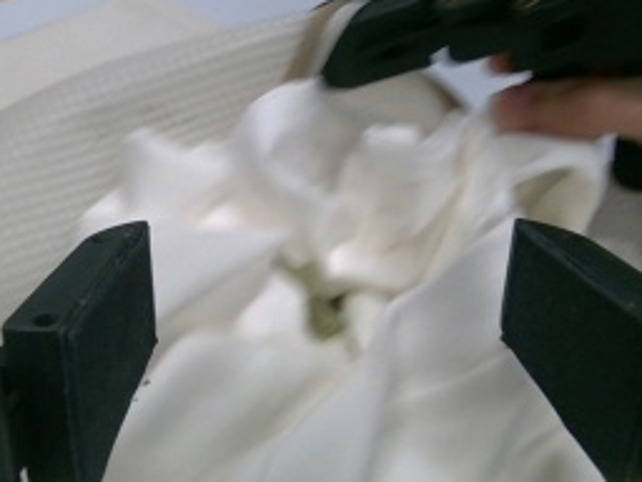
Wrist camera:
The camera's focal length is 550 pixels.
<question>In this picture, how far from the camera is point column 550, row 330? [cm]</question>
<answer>9.3 centimetres</answer>
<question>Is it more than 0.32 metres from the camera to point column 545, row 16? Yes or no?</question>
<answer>no</answer>
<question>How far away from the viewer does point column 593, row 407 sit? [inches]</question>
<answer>3.3 inches</answer>
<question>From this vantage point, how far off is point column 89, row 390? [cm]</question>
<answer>6.8 centimetres</answer>
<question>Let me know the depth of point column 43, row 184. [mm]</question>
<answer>170 millimetres</answer>
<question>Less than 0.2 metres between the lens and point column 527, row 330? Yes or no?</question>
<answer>yes</answer>
